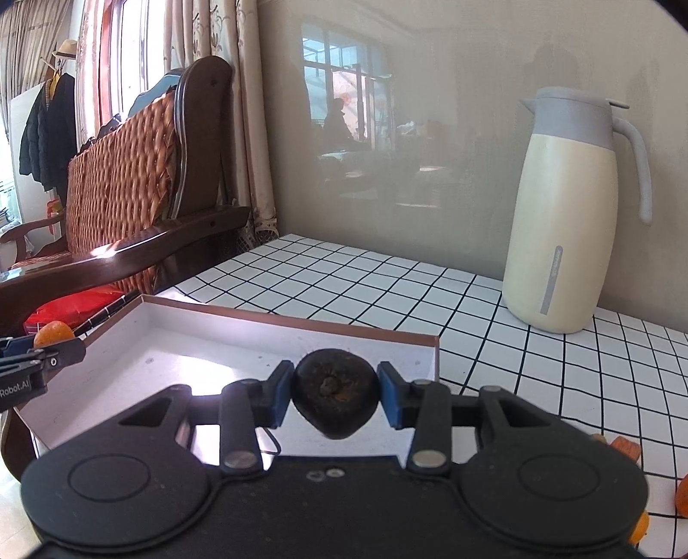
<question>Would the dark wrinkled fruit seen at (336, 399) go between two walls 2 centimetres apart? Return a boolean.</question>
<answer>False</answer>
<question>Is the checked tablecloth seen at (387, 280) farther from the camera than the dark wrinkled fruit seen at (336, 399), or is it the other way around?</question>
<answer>The checked tablecloth</answer>
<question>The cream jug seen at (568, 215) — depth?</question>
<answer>25.2 centimetres</answer>
